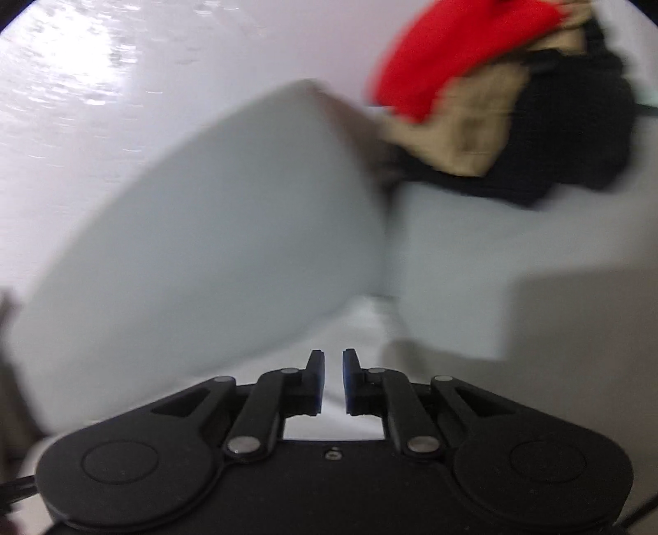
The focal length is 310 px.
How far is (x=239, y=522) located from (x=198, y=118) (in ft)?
1.564

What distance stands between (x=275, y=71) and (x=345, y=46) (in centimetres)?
10.7

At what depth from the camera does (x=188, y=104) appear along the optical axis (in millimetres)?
359

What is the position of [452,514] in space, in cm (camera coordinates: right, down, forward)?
(1.9, 3.8, 3.7)

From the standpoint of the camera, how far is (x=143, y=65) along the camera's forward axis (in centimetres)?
31.2

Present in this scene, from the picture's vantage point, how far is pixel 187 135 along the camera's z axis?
380 millimetres

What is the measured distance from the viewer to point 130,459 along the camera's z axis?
4.3cm

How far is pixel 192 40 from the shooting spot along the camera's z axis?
0.308 meters

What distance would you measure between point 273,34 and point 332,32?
0.279 feet

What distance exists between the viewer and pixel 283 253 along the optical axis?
0.926 ft

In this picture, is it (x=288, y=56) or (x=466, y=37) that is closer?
(x=466, y=37)

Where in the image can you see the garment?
[473, 123]

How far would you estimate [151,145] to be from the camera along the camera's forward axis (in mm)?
380

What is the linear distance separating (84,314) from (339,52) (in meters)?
0.510

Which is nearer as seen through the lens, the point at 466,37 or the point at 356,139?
the point at 466,37

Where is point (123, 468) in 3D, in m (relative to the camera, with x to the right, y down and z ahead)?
(-0.041, 0.036, 0.040)

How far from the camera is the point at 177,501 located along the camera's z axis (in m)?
0.036

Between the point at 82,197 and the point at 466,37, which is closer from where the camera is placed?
the point at 466,37
